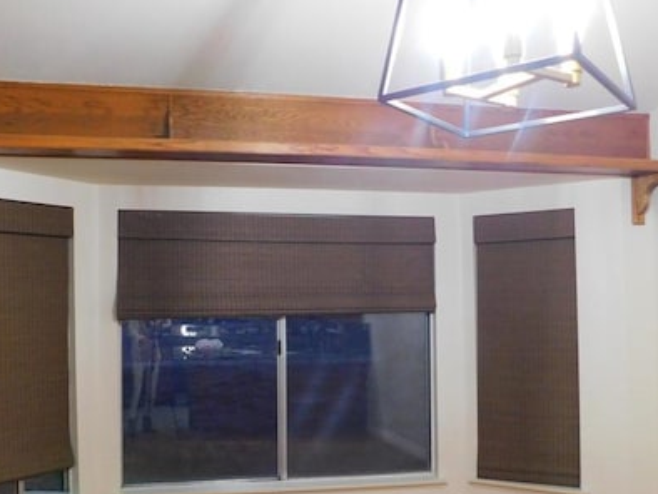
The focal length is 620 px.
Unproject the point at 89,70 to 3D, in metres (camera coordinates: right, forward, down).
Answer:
(-1.10, 2.84, -0.80)

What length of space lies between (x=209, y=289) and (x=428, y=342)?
1.43m

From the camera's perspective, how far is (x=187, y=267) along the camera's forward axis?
3.53m

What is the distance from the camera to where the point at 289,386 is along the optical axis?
378 centimetres

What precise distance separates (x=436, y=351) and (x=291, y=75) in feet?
6.27

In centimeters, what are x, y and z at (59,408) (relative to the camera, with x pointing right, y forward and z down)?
(-146, 322, 87)

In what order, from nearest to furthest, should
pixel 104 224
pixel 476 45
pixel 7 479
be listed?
pixel 476 45 < pixel 7 479 < pixel 104 224

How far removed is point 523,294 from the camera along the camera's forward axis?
3755 millimetres

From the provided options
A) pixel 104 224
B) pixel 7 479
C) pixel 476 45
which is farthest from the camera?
pixel 104 224

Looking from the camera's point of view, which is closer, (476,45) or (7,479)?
(476,45)

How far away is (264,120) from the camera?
3.14m

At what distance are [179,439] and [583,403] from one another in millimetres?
2365

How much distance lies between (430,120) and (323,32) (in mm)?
1368

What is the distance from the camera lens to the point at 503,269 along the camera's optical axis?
382 centimetres

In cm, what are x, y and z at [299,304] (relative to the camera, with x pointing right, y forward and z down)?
(-18, 368, 35)

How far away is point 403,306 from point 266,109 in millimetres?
1472

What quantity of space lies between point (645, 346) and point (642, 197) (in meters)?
0.82

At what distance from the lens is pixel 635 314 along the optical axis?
3575mm

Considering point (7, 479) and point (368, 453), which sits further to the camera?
point (368, 453)

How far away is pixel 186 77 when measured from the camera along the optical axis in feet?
9.72

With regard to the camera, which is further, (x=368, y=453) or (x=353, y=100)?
(x=368, y=453)

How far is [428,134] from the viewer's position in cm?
329

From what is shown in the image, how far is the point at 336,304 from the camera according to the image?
12.3 ft
